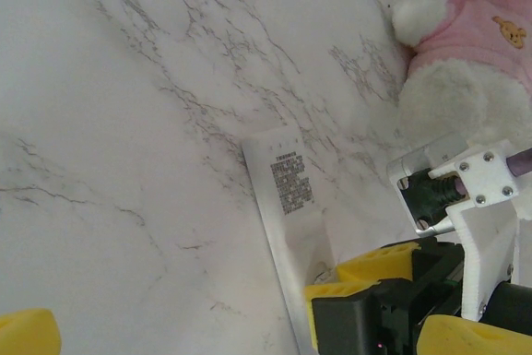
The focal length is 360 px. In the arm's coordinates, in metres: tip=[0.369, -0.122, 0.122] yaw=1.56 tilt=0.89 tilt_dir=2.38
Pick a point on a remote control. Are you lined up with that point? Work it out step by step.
Remote control: at (287, 199)
Going straight down, the gripper lands at: (98, 292)
Offset right in the image: about 0.114 m
Offset up in the image: about 0.056 m
Image right, in the arm's axes = (cos(yaw), sin(yaw)) = (cos(1.56), sin(1.56)) = (0.011, 1.000)
Image up, in the arm's axes = (-sin(yaw), cos(yaw)) = (-1.000, 0.011)
Move = offset right * image right + offset up * image up = 0.114 * (0.011, 1.000) + 0.056 * (-1.000, 0.011) = (-0.055, 0.115) m
Target = tip + move = (0.369, -0.122) + (-0.055, 0.115) = (0.314, -0.007) m
Distance to move = sqrt((-0.055)^2 + 0.115^2) = 0.127 m
Lined up (within 0.02 m)? 0.127 >= 0.02, so no
